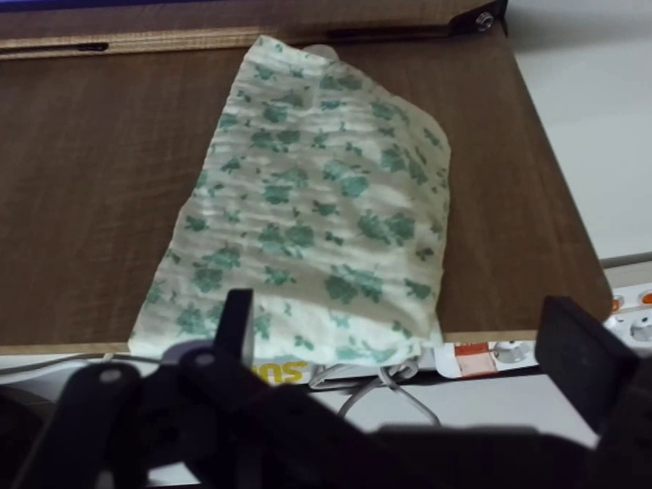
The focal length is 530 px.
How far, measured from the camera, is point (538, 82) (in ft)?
1.412

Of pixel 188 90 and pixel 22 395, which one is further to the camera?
pixel 22 395

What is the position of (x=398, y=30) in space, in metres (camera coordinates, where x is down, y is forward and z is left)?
(-0.146, 0.368, -0.049)

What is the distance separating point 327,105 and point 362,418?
42.6 centimetres

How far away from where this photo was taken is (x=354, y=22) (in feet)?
1.194

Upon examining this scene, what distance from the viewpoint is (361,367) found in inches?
23.20

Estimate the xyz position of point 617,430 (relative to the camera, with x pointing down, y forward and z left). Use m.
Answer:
(0.031, 0.090, -0.048)

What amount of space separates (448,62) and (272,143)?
5.74 inches

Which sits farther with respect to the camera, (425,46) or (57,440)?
(425,46)

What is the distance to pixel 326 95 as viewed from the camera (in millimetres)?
298

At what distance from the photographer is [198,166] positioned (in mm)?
306

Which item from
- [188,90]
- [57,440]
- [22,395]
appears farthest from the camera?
[22,395]

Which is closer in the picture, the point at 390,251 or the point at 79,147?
the point at 390,251

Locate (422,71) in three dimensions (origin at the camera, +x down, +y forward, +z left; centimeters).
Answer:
(-11.3, 35.2, -6.2)

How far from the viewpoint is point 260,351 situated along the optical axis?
24.0 centimetres

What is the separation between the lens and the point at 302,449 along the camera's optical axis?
0.082m

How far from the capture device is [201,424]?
113mm

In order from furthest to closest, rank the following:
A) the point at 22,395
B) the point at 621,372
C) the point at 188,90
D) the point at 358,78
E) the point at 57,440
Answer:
the point at 22,395 > the point at 188,90 > the point at 358,78 > the point at 621,372 > the point at 57,440

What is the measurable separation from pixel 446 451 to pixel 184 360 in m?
0.056

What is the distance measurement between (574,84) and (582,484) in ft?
1.382

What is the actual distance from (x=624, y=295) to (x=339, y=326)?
0.386 meters

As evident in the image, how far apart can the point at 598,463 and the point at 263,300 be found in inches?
6.65

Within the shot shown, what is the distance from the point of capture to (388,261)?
0.778ft
